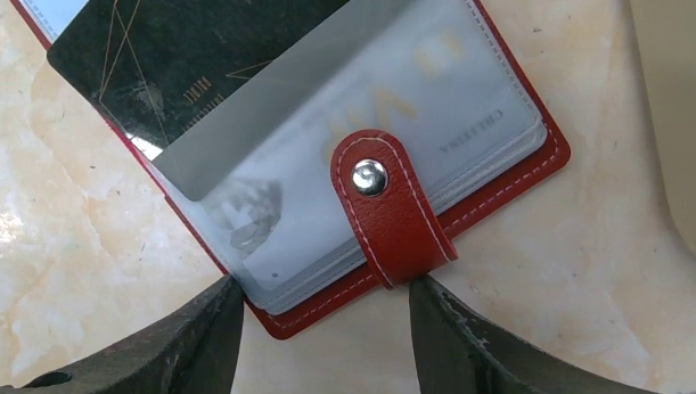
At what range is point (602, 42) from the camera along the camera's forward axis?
13.5 centimetres

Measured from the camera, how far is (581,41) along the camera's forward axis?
135 millimetres

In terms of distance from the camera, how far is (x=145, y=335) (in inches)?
3.74

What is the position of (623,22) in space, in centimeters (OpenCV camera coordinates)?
(7.3, -4.6, 13.3)

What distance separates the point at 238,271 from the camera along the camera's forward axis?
13.8cm

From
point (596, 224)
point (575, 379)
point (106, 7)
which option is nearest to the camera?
point (575, 379)

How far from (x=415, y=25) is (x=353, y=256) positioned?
6.2cm

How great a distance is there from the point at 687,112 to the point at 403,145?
0.07 m

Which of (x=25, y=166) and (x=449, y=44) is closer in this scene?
(x=449, y=44)

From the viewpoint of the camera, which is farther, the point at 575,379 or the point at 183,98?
the point at 183,98

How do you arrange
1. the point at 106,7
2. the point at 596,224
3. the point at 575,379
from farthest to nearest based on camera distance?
the point at 596,224 > the point at 106,7 > the point at 575,379

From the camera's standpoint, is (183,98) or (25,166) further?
(25,166)

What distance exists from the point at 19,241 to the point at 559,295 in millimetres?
170

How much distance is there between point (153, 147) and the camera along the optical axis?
5.14 inches

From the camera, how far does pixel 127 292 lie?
0.511 ft

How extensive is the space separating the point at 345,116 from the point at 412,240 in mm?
36

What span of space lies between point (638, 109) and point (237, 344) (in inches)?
5.06

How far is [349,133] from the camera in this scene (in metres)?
0.13

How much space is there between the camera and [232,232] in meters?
0.14

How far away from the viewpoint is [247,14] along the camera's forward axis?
4.78 inches

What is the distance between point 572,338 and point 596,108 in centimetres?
6.9

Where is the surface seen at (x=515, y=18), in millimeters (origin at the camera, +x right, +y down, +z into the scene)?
(45, -48, 135)

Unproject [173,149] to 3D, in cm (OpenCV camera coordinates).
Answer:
(-4.7, -1.3, 13.1)
